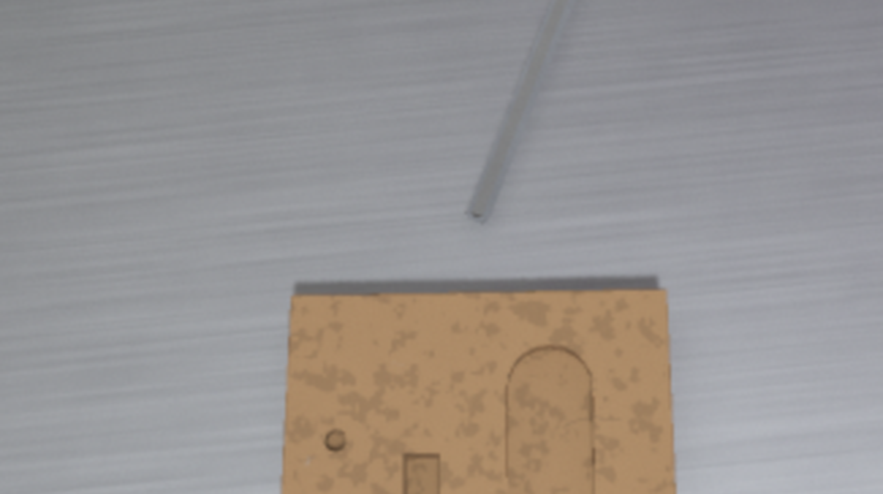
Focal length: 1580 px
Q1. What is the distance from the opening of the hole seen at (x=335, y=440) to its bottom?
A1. Roughly 4 mm

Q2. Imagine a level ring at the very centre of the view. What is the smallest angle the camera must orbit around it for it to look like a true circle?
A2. Roughly 18°

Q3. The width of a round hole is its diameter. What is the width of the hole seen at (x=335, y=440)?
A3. Roughly 5 mm

